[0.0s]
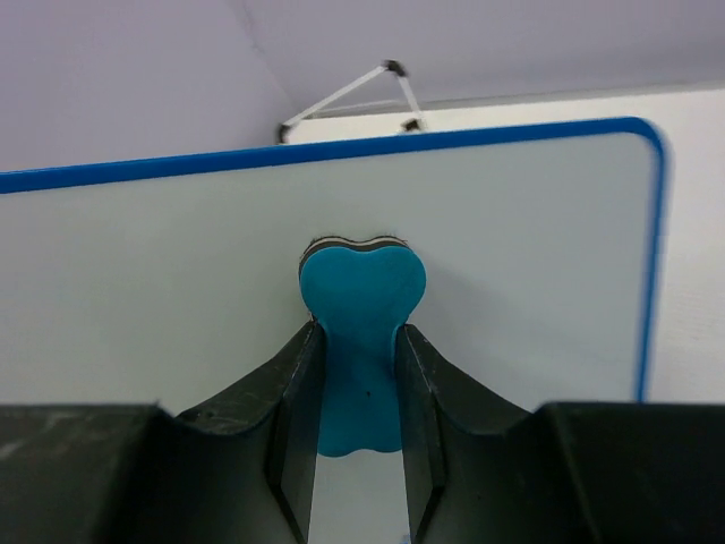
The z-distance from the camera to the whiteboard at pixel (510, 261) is 15.6 cm.
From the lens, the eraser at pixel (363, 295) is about 13.4 cm away.
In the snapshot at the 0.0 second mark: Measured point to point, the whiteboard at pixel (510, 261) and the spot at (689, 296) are 20.2 cm apart.
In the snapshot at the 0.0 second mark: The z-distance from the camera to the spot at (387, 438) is 14.6 cm.
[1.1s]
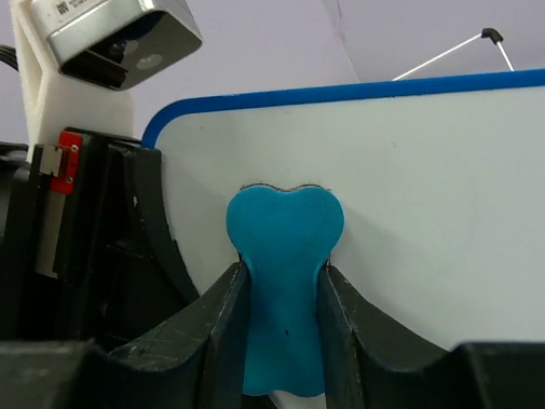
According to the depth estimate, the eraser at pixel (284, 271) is 13.6 cm from the camera.
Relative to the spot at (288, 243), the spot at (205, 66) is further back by 53.2 cm.
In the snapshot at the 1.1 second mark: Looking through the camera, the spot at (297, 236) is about 13.5 cm away.
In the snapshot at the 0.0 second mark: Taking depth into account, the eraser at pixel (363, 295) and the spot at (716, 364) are 23.7 cm apart.
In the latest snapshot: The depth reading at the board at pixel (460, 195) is 15.5 cm.
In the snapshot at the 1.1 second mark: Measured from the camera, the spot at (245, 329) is 13.1 cm away.
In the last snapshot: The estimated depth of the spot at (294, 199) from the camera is 13.4 cm.
